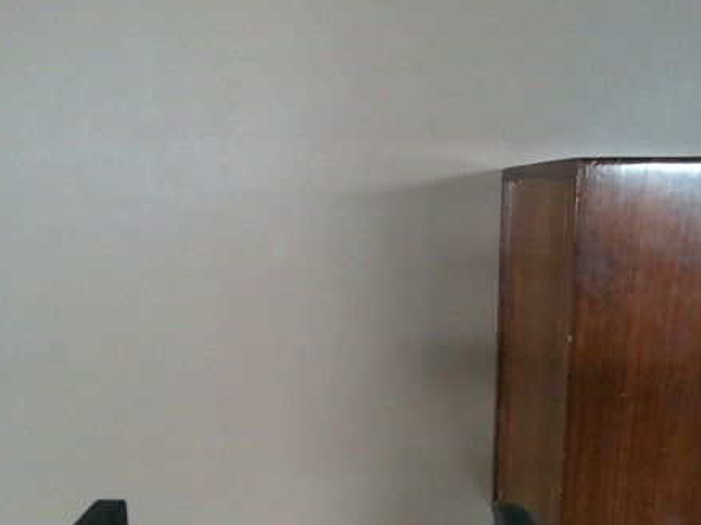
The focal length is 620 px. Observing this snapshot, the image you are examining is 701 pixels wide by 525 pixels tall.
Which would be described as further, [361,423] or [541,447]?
[361,423]

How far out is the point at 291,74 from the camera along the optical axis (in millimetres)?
589

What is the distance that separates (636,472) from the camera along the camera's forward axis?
0.41 metres

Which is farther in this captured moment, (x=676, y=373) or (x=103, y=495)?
(x=103, y=495)

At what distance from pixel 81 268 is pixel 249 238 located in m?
0.17

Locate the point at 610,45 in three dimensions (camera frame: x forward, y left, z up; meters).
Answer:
(0.582, -0.239, 0.199)

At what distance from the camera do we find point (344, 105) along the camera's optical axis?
23.30 inches

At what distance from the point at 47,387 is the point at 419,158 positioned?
44.0cm

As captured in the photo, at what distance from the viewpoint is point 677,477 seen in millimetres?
406

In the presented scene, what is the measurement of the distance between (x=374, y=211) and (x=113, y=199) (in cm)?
25.3

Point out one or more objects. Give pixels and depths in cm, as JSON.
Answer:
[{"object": "box", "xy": [698, 392], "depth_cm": 39.9}]

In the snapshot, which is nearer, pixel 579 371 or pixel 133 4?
pixel 579 371

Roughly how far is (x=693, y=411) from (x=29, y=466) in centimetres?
62.1

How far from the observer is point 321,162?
1.961 ft

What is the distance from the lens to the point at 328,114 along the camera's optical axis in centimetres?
59.3

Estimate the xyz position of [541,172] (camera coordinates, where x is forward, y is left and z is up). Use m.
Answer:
(0.474, -0.144, 0.067)

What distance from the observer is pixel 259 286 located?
612 millimetres

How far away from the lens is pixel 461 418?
0.62 metres
